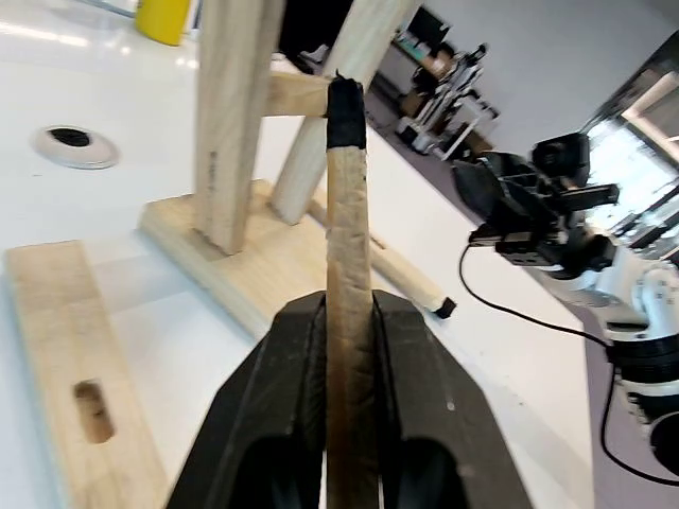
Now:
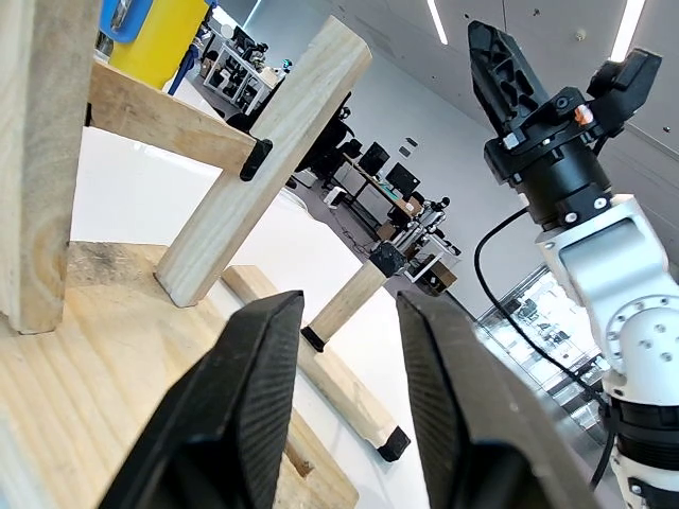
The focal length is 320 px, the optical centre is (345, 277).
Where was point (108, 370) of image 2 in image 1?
[277, 270]
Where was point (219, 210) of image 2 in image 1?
[309, 148]
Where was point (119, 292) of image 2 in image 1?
[255, 220]
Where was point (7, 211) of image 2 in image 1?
[226, 187]
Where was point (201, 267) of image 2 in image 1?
[302, 194]
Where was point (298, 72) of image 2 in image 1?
[361, 14]
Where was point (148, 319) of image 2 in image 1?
[279, 236]
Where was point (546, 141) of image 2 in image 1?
moved
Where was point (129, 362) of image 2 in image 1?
[284, 264]
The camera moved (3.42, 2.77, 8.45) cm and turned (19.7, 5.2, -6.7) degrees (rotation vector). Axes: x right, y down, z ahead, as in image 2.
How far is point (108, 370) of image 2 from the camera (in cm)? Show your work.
Match in image 1: (277, 270)
Lens distortion: small
With the camera's turn undone = (277, 270) rotated by (-19.7, -5.2, 6.7) degrees = (236, 374)
Disparity in x = 236 - 108 = 128 px
Pixels from centre = 236 - 345 = -109 px
Depth = (focal length · move right - pixels from centre · move ahead) / disparity = (320 · 3.42 - (-109) · 8.45) / 128 = (1094.4 - (-921.05)) / 128 = 2015.45 / 128 = 15.7 cm
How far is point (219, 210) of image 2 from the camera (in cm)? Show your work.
Match in image 1: (309, 148)
Lens distortion: small
With the camera's turn undone = (309, 148) rotated by (-19.7, -5.2, 6.7) degrees = (291, 259)
Disparity in x = 291 - 219 = 72 px
Pixels from centre = 291 - 345 = -54 px
Depth = (focal length · move right - pixels from centre · move ahead) / disparity = (320 · 3.42 - (-54) · 8.45) / 72 = (1094.4 - (-456.3)) / 72 = 1550.7 / 72 = 21.5 cm
